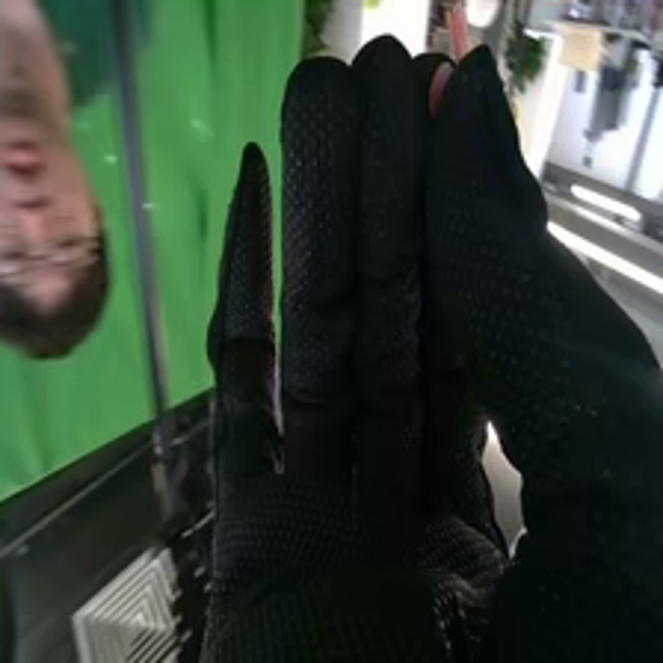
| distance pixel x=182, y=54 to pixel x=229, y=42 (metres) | 0.164 |
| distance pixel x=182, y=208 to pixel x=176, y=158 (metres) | 0.104 |
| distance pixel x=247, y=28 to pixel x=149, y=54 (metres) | 0.332 |
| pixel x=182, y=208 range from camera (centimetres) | 121.9 |
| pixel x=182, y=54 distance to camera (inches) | 43.1 |
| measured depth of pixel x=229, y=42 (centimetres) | 117.2 |
